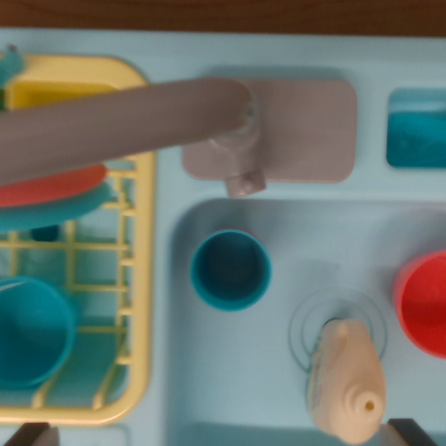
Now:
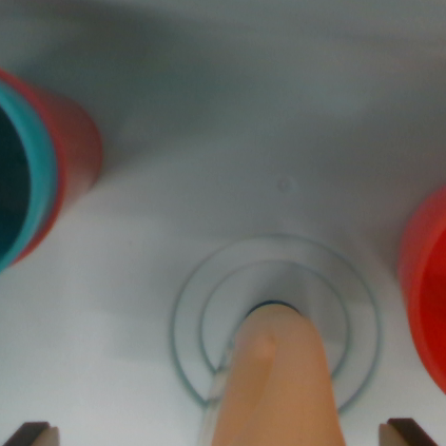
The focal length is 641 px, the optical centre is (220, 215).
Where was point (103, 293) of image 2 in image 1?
[257, 319]
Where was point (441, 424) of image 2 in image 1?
[418, 373]
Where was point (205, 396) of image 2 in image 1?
[306, 367]
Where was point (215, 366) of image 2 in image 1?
[310, 351]
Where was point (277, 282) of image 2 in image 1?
[337, 309]
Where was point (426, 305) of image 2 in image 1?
[406, 315]
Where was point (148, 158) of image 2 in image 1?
[276, 255]
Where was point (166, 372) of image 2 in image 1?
[287, 356]
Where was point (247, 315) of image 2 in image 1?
[324, 326]
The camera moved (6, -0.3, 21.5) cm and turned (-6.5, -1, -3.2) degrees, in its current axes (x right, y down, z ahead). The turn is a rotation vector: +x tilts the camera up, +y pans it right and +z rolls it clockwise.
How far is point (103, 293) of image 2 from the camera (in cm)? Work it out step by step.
In image 1: (257, 319)
Lens distortion: small
Without the rotation = (257, 319) rotated by (6.5, 1, 3.2) degrees = (264, 248)
Shift in x = 264 − 103 = 161 px
Pixels from centre = 264 − 220 = 44 px
Depth = (focal length × move right − pixels from centre × move ahead) ÷ shift = (641 × 6 − 44 × 21.5) ÷ 161 = (3846 − 946) ÷ 161 = 2900 ÷ 161 = 18.0 cm
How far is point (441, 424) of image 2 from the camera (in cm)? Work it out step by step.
In image 1: (418, 373)
Lens distortion: small
Without the rotation = (418, 373) rotated by (6.5, 1, 3.2) degrees = (419, 309)
Shift in y = 309 − 424 = -115 px
Pixels from centre = 309 − 215 = 94 px
Depth = (focal length × move down − pixels from centre × move ahead) ÷ shift = (641 × (-0.3) − 94 × 21.5) ÷ (-115) = (-192.3 − 2021) ÷ (-115) = -2213.3 ÷ (-115) = 19.2 cm
